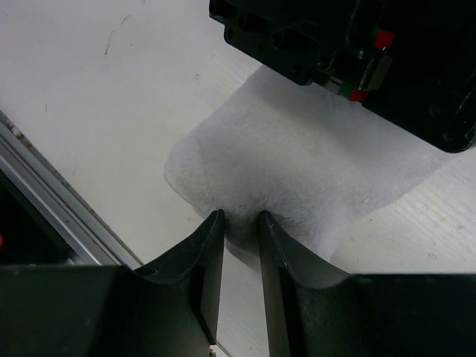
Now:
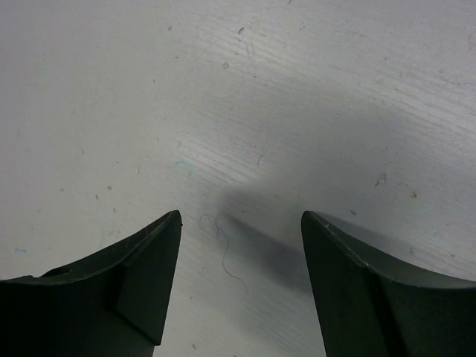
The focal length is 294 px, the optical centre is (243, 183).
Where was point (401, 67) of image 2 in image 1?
out of view
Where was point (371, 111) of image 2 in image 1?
out of view
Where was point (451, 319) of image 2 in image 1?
on the gripper
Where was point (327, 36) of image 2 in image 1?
out of view
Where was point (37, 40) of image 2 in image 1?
out of view
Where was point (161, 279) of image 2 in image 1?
on the gripper
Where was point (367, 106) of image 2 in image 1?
out of view
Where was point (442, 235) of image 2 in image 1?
out of view
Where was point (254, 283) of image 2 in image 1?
out of view
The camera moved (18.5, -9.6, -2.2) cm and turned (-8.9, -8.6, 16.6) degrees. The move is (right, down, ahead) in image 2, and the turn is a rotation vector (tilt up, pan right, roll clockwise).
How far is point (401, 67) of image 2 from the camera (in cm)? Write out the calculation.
Same point in image 1: out of view, so can't triangulate
Estimated depth: about 12.5 cm
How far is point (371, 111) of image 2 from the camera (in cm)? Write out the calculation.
Same point in image 1: out of view, so can't triangulate
Estimated depth: about 13.2 cm
